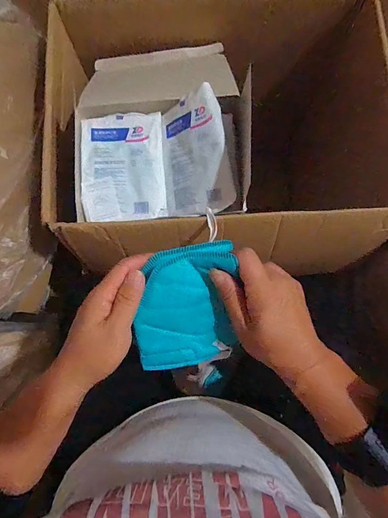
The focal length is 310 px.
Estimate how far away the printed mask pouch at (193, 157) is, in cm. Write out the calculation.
Edge pixels: (191, 92), (198, 215)
True span ≈ 19.6 cm
Apparent span = sqrt((198 - 191)^2 + (215 - 92)^2) = 123 px
Distance = focal length * true span / apparent span = 310 * 19.6 / 123 = 49.4 cm
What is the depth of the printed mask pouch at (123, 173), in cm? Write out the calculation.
Edge pixels: (121, 113), (121, 221)
True span ≈ 17.5 cm
Apparent span = 221 - 113 = 108 px
Distance = focal length * true span / apparent span = 310 * 17.5 / 108 = 50.2 cm
